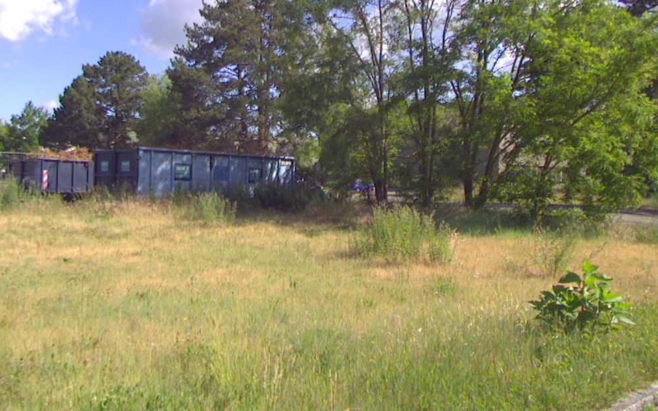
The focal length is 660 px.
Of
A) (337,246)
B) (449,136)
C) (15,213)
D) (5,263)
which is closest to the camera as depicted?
(5,263)

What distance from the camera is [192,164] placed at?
19701mm

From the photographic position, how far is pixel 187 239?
12960 mm

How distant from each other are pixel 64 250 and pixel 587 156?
1164cm

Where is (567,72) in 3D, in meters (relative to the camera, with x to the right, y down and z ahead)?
(6.36, -3.48, 18.58)

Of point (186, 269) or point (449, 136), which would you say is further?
point (449, 136)

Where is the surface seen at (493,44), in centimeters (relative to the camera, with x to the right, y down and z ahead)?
(412, -392, 1714)

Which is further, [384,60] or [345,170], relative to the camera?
[384,60]

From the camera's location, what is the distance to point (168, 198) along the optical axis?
17.4 m

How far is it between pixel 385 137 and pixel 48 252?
1113cm

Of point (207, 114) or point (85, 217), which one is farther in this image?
point (207, 114)

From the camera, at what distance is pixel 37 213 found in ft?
48.3

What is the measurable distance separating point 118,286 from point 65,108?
247 ft

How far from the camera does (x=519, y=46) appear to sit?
711 inches

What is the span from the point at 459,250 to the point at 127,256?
5.95m

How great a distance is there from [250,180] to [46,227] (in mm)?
8949

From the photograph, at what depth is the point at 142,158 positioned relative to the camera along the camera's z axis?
60.1 feet

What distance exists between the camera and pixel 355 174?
66.4ft

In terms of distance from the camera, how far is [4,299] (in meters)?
7.01

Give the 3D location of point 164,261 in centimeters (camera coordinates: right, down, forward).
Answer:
(-257, 85, 1011)

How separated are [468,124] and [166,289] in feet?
44.7

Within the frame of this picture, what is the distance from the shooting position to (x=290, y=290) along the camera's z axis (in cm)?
806

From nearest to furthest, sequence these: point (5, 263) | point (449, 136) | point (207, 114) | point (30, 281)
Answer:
point (30, 281)
point (5, 263)
point (449, 136)
point (207, 114)
